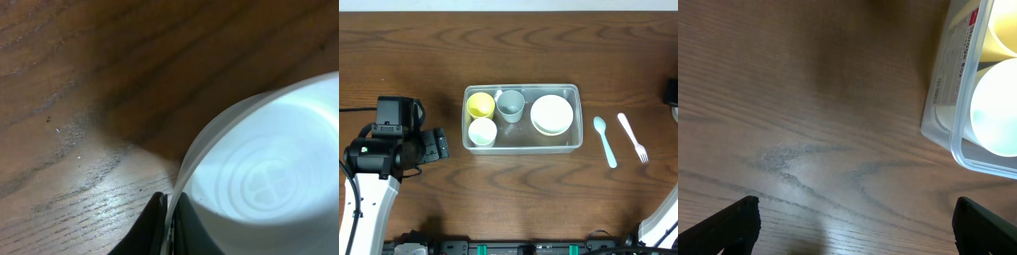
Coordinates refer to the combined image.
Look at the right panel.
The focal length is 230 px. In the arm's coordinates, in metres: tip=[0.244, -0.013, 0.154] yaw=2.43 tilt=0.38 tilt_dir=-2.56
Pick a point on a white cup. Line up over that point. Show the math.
White cup: pixel (1013, 106)
Going straight down, the gripper lands at: (836, 146)
Offset right in the image ~ 0.142 m
Offset up in the image ~ 0.046 m
Image right, in the arm's axes = (cos(yaw), sin(yaw)) = (cos(2.43), sin(2.43)) = (-0.757, 0.653)
Image up, in the arm's axes = (-sin(yaw), cos(yaw)) = (-0.653, -0.757)
Move = offset right * image right + offset up * image up = 0.142 * (-0.757, 0.653) + 0.046 * (-0.653, -0.757) = (-0.138, 0.058) m
New position = tip + move = (0.244, -0.013) + (-0.138, 0.058) = (0.106, 0.045) m
Distance to move = sqrt((-0.138)**2 + 0.058**2) = 0.150 m
Lined up before the move (within 0.02 m)? 0.150 >= 0.02, so no
